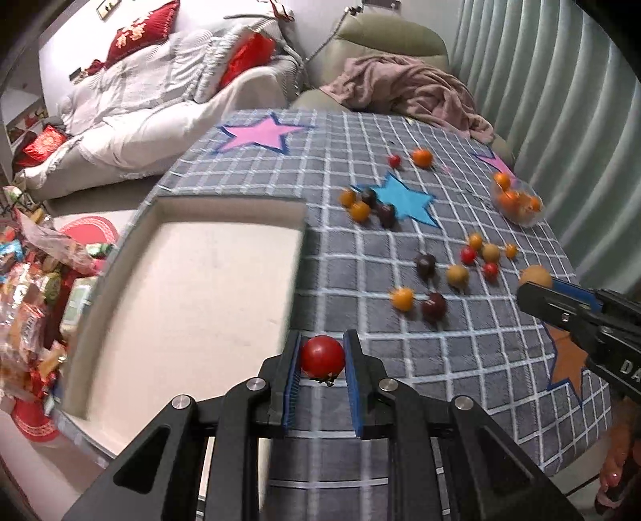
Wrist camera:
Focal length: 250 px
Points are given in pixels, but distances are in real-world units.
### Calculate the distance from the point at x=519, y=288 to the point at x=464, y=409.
~9.8 centimetres

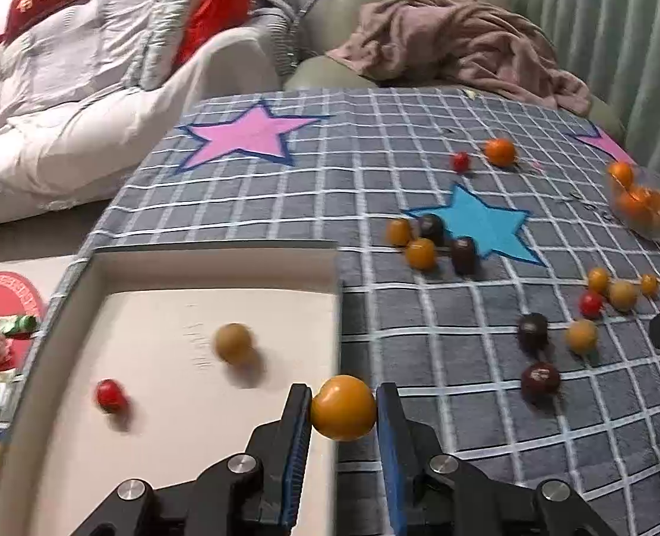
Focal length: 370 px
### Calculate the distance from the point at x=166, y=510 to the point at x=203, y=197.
~34.2 centimetres

